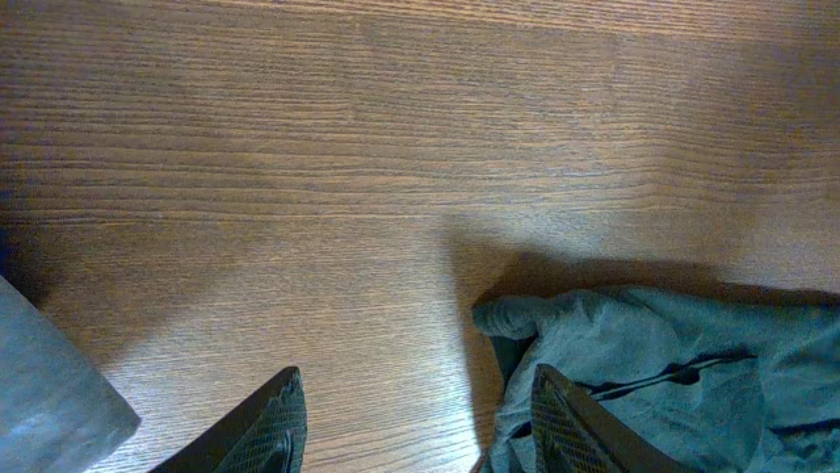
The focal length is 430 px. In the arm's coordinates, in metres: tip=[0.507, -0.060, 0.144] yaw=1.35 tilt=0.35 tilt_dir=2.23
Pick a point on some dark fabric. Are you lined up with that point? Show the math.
Dark fabric: pixel (739, 414)
Going straight down, the gripper lands at: (358, 248)
Offset right in the image: about 0.280 m
Offset up in the image: about -0.137 m
Image right, in the arm's axes = (cos(yaw), sin(yaw)) = (cos(1.35), sin(1.35)) = (0.219, 0.976)
Image up, in the arm's axes = (-sin(yaw), cos(yaw)) = (-0.976, 0.219)
Move = offset right * image right + offset up * image up = 0.280 * (0.219, 0.976) + (-0.137) * (-0.976, 0.219) = (0.195, 0.243) m
New position = tip + move = (0.507, -0.060) + (0.195, 0.243) = (0.702, 0.183) m
Distance to move = sqrt(0.195^2 + 0.243^2) = 0.312 m
Lined up (within 0.02 m)? 0.312 >= 0.02, so no
